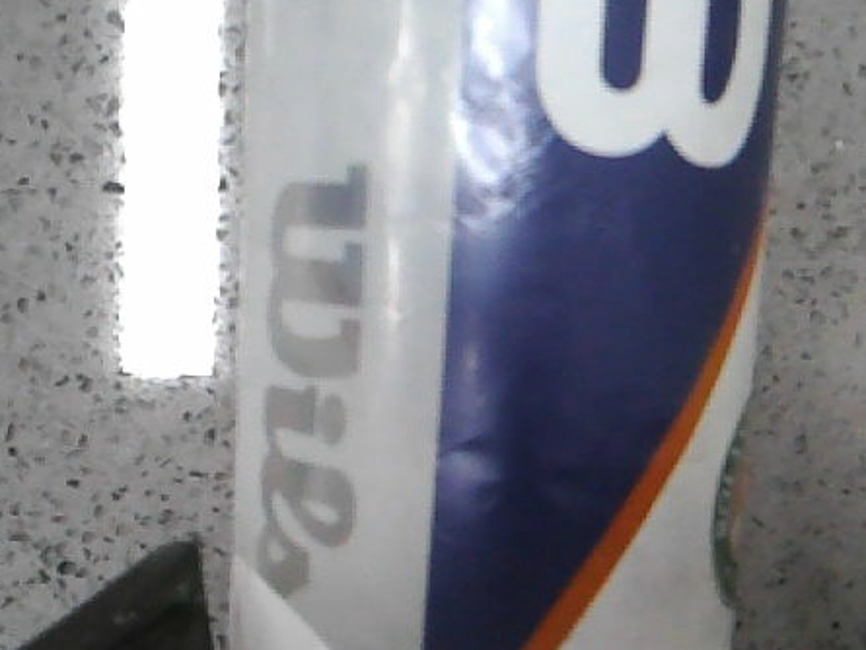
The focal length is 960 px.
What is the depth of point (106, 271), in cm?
16.6
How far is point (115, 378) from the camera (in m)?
0.168
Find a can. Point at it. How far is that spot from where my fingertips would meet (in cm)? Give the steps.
Where the fingertips would meet: pixel (549, 600), depth: about 11.7 cm
Can: pixel (512, 88), depth: about 8.1 cm
Ahead = object depth - fingertip depth = 8.1 - 11.7 = -3.6 cm
Right of the fingertips: about -0.4 cm
Down from the fingertips: about -5.3 cm
Distance = sqrt(ahead^2 + right^2 + down^2) = sqrt((-3.6)^2 + (-0.4)^2 + (-5.3)^2) = 6.4 cm
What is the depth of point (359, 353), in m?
0.085
